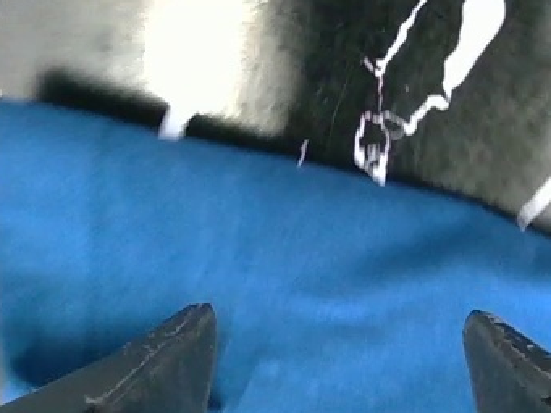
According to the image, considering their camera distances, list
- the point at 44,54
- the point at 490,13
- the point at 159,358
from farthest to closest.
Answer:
the point at 44,54
the point at 490,13
the point at 159,358

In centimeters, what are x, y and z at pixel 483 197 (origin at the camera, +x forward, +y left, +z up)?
(15.4, -5.2, 0.2)

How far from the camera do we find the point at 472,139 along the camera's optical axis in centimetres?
14.8

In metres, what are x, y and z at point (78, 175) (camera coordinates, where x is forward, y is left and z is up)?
(0.162, 0.048, 0.008)

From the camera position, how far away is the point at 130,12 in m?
0.15

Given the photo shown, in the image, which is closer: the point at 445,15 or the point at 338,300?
the point at 445,15

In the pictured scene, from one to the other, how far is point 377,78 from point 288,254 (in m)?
0.05

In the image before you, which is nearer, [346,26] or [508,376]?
[508,376]

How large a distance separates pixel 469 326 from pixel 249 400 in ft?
0.24

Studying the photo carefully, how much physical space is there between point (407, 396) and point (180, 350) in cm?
8.4

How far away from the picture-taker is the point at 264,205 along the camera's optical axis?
0.535 ft

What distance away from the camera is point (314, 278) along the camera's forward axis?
0.17 m

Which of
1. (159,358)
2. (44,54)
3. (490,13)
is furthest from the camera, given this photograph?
(44,54)

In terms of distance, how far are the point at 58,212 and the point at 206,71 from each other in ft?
0.17

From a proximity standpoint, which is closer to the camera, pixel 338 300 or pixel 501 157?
pixel 501 157

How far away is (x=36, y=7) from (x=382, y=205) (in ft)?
0.30

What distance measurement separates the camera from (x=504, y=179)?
0.495 ft

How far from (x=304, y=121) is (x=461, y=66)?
39 millimetres

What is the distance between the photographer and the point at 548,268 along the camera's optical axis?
15.6cm

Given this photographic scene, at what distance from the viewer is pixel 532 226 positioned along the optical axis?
0.15 m

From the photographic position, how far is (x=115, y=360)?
4.24 inches

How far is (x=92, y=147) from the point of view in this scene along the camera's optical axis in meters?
0.16

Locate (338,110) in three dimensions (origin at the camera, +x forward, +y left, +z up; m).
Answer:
(0.151, -0.015, 0.023)
